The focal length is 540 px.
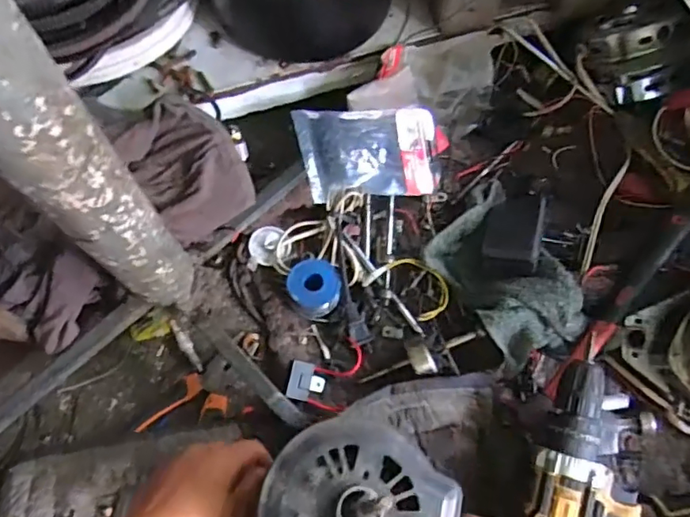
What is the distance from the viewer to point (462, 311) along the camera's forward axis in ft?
1.88

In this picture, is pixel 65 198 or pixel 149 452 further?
pixel 149 452

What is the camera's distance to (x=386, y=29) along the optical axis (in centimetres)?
61.7

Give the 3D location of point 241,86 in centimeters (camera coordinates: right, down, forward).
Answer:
(-11.4, -18.9, 58.9)

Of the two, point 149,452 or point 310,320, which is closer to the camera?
point 149,452

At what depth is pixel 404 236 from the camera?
1.980 ft

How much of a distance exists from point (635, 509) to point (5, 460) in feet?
1.89

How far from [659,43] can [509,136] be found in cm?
17.6

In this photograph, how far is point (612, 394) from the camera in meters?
0.55

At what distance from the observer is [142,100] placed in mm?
575

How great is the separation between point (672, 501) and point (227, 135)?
550 mm

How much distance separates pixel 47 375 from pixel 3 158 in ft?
0.97

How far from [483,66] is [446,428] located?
0.40m

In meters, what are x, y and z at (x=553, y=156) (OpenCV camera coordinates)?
(0.245, -0.120, 0.629)

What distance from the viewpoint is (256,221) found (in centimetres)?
57.8

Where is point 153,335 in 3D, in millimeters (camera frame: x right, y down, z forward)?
(-201, 81, 564)

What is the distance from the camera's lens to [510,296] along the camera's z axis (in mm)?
518

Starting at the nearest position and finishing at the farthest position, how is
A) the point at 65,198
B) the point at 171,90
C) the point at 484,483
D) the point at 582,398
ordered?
the point at 65,198 < the point at 582,398 < the point at 484,483 < the point at 171,90

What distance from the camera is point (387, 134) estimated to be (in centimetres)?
61.2

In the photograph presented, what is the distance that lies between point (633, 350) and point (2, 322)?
23.25 inches

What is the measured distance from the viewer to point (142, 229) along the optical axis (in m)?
0.39

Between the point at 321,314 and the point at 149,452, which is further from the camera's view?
the point at 321,314

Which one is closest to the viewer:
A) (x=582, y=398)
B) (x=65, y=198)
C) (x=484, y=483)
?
(x=65, y=198)
